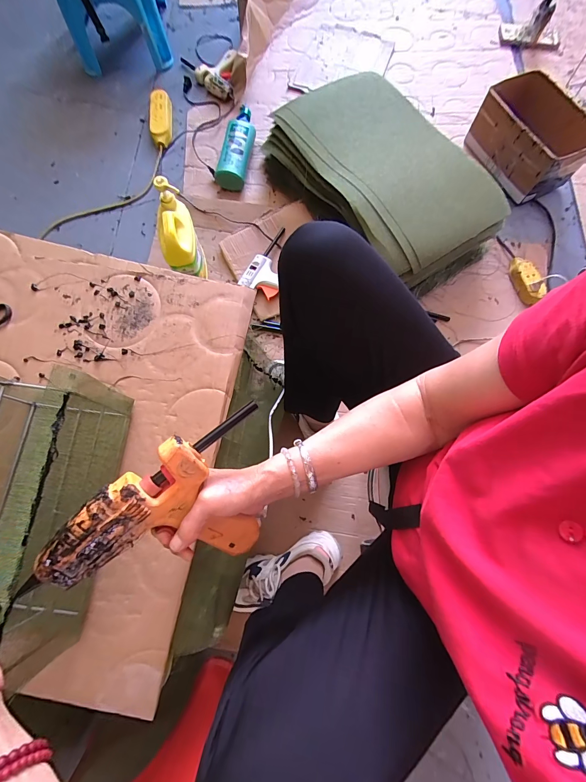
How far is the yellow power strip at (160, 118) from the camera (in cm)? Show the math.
Edge pixels: (160, 89), (160, 147)
Actual size ≈ 17.6 cm
Size in the image = 147 − 89 = 58 px
Focal length ≈ 320 px
Depth = focal length × actual size ÷ size in the image = 320 × 17.6 ÷ 58 = 97.1 cm
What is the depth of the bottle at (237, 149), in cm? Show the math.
Edge pixels: (248, 108), (226, 190)
Actual size ≈ 25.2 cm
Size in the image = √((248 − 226)² + (190 − 108)²) = 85 px
Depth = focal length × actual size ÷ size in the image = 320 × 25.2 ÷ 85 = 94.9 cm
